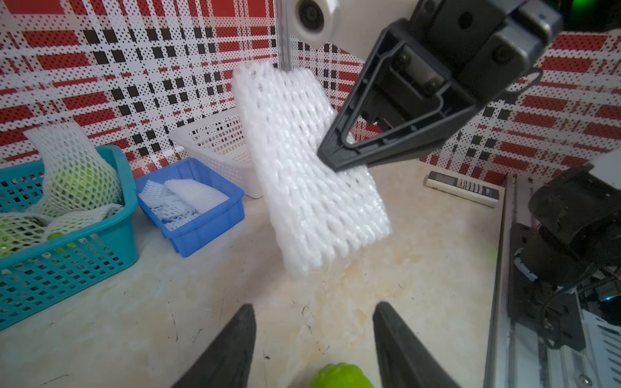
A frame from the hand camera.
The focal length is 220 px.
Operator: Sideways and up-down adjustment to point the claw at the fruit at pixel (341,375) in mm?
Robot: Roughly 24 mm to the right and 131 mm down.
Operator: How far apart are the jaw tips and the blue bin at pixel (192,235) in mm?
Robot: Looks like 316 mm.
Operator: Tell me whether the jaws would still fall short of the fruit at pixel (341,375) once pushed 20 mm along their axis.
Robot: yes
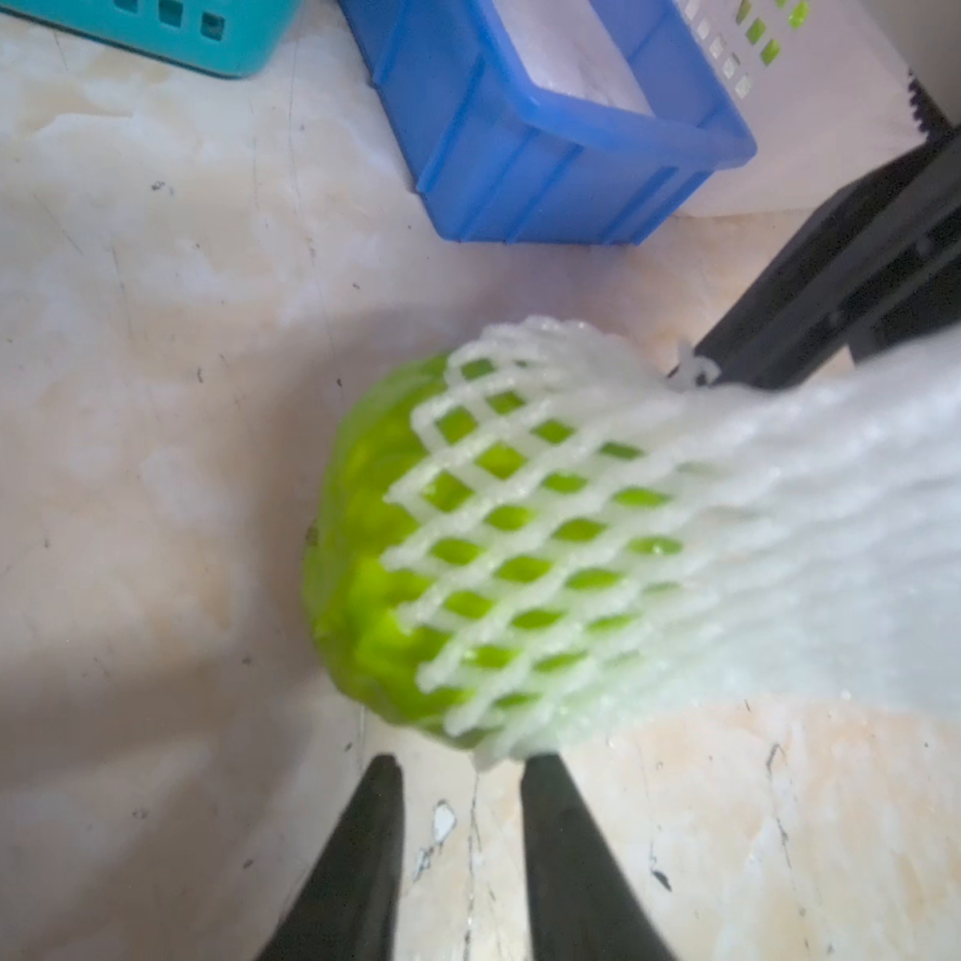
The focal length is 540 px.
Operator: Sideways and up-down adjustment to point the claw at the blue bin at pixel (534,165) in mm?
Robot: Roughly 24 mm to the right and 93 mm up.
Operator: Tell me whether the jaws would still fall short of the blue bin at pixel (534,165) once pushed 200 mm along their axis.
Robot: no
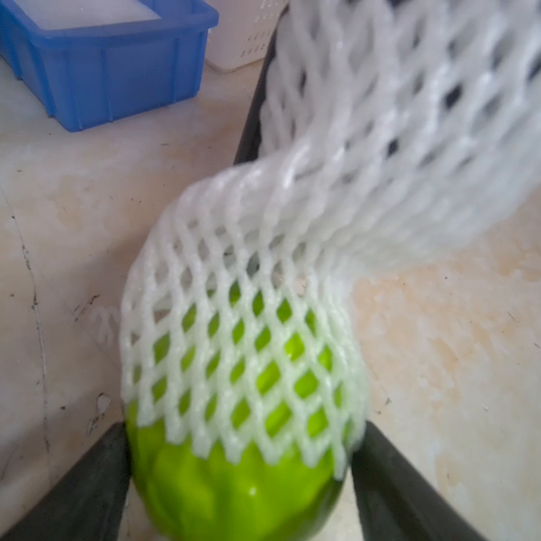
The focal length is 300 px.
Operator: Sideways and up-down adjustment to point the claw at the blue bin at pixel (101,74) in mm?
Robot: Roughly 88 mm to the left and 103 mm up.
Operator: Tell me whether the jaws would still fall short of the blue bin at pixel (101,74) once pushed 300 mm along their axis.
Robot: no
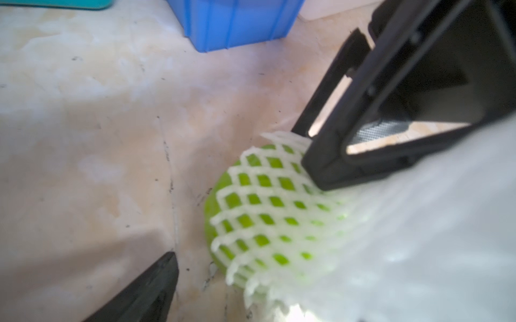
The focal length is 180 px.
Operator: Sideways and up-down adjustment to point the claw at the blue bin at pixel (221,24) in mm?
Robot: Roughly 34 mm to the left and 115 mm up.
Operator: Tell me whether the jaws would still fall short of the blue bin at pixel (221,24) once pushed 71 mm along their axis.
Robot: yes
